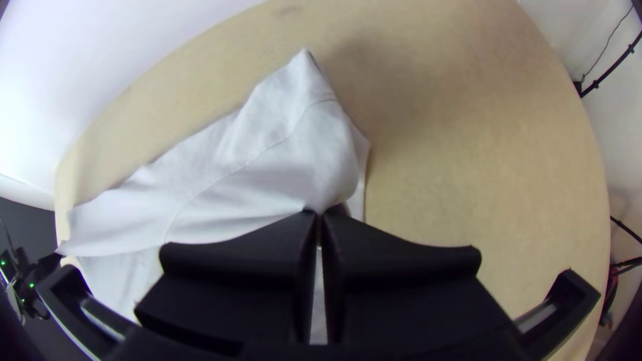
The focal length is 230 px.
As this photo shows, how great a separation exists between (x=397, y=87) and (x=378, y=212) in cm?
10.2

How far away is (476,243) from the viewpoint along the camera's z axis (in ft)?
0.444

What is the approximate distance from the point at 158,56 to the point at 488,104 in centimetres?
44.7

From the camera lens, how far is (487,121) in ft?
0.508

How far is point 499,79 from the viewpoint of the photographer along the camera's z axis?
15.9 centimetres

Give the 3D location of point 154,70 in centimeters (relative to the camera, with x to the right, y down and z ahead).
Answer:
(-25.7, -12.7, 27.2)

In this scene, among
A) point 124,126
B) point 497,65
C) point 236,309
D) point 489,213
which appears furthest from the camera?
point 124,126

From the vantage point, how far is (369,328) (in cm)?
2.9

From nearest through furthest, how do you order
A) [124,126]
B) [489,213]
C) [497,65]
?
[489,213]
[497,65]
[124,126]

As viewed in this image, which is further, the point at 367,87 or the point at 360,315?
the point at 367,87

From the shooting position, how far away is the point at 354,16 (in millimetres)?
209

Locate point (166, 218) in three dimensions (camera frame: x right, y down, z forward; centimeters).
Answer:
(-15.4, 6.7, 18.8)

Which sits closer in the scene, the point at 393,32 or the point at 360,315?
the point at 360,315

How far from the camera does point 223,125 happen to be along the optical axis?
0.201 m

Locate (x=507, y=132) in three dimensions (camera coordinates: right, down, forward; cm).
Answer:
(16.2, -1.8, 14.8)

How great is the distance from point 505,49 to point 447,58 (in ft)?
0.266

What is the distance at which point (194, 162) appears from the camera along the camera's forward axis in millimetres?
196

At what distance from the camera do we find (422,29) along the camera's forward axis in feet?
0.619

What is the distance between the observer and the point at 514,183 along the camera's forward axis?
137 millimetres

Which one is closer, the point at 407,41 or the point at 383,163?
the point at 383,163

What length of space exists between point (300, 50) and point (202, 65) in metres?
0.128

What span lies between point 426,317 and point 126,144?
0.373m

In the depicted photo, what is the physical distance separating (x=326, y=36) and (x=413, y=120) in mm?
120
